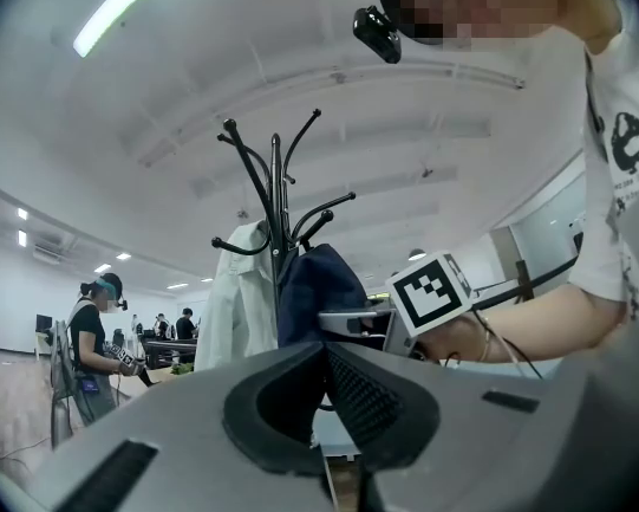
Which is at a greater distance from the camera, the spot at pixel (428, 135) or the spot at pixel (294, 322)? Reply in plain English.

Comparing the spot at pixel (294, 322) and the spot at pixel (428, 135), the more distant object is the spot at pixel (428, 135).

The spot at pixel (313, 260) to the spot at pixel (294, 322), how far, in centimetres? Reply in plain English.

The Euclidean distance from the spot at pixel (313, 260) to the spot at pixel (294, 322) measures 10 centimeters.

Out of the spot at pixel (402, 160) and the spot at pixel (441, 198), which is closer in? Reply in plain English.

The nearer to the camera, of the spot at pixel (402, 160) and the spot at pixel (441, 198), is the spot at pixel (402, 160).

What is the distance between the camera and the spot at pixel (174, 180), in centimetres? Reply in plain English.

From the viewpoint of this photo, the spot at pixel (174, 180) is 231 centimeters away.

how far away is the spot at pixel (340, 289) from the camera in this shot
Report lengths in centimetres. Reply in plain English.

The range from the camera to the spot at pixel (340, 289) is 26 centimeters.

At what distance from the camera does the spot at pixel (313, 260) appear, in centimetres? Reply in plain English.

The distance between the camera and the spot at pixel (313, 260) comes out to 27 centimeters.

